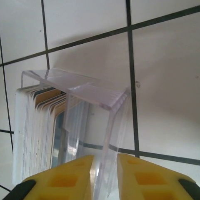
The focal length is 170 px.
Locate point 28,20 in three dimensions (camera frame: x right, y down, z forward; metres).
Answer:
(-0.084, -0.095, 0.197)

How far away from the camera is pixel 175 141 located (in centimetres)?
11.7

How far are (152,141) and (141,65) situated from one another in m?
0.059

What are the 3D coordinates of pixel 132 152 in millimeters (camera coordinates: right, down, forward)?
(27, 44, 137)

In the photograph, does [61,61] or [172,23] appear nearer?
[172,23]

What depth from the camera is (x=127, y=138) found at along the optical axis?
0.138 m

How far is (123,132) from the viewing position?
5.49 inches

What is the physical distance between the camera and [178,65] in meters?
0.111

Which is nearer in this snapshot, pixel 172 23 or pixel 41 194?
pixel 41 194

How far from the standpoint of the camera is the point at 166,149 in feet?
0.396

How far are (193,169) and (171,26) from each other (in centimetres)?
10.0

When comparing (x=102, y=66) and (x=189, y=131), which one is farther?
(x=102, y=66)

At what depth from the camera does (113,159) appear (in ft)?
0.482

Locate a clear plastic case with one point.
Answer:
(90, 89)

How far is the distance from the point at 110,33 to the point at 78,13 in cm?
4.1

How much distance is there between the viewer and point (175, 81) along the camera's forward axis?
0.113 m

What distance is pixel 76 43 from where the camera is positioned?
159mm

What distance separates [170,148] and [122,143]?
39mm
